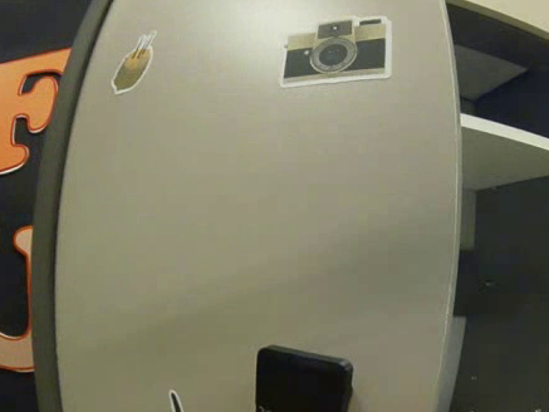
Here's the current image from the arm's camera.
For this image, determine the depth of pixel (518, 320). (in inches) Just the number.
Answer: 17.7
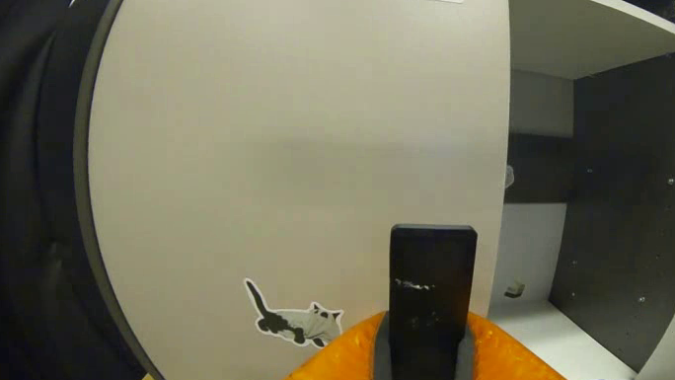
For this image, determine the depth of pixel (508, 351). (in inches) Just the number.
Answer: 3.5
